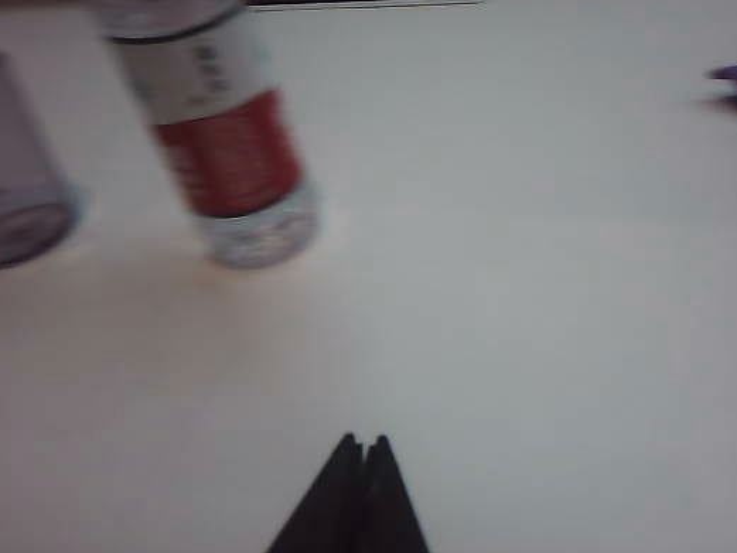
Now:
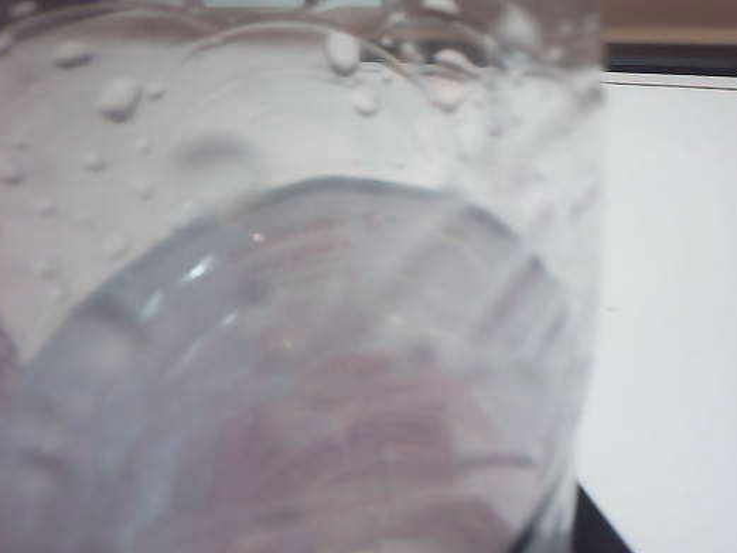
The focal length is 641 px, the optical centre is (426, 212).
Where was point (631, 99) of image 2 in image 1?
[367, 14]
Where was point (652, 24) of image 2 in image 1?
out of view
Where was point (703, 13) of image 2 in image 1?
out of view
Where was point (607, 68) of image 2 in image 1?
out of view
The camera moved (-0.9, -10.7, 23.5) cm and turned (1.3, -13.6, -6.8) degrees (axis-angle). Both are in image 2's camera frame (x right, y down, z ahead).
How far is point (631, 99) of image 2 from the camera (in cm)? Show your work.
In image 1: (367, 14)
Lens distortion: small
With the camera's turn undone = (367, 14) rotated by (-1.3, 13.6, 6.8) degrees = (543, 31)
Parallax in x = 543 - 631 = -88 px
Pixels from centre = 543 - 426 = 117 px
Depth = (focal length * move right - pixels from centre * move ahead) / parallax = (641 * (-0.9) - 117 * 23.5) / (-88) = (-576.9 - 2749.5) / (-88) = -3326.4 / (-88) = 37.8 cm
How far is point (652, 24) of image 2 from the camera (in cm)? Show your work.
In image 1: out of view, so can't triangulate
Estimated depth: about 47.6 cm
